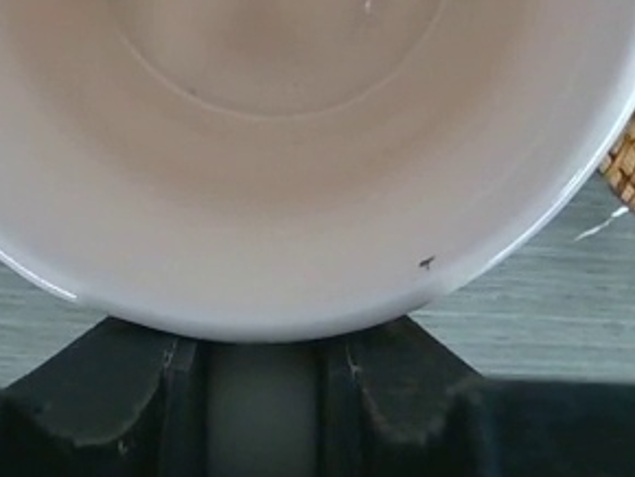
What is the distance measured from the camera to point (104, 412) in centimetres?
7.3

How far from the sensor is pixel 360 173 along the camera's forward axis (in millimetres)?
116

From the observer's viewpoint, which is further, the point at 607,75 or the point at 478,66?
the point at 478,66

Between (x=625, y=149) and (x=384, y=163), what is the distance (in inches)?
3.35

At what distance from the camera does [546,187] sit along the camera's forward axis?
91mm

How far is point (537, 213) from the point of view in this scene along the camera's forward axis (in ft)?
0.301

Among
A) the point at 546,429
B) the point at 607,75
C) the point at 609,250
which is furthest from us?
the point at 609,250

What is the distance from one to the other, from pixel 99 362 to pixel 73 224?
19 mm

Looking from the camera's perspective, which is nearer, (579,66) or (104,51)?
(579,66)

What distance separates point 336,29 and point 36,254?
2.65 inches

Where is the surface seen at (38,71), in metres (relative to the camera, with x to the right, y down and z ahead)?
(-0.038, -0.023, 0.114)

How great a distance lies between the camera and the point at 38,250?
9.3 cm

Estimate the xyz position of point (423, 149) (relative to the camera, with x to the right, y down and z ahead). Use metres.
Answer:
(0.014, -0.012, 0.114)

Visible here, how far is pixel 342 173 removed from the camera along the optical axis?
0.385ft

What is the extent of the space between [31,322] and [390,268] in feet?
0.413

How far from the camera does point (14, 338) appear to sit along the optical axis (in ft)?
0.652

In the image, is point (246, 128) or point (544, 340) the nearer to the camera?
point (246, 128)

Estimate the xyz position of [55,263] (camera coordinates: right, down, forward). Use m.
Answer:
(-0.029, 0.003, 0.093)

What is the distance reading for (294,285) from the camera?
98 mm

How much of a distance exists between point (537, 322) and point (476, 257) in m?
0.111

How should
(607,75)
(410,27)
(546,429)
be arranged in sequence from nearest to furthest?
1. (546,429)
2. (607,75)
3. (410,27)

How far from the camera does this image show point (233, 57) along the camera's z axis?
5.39 inches
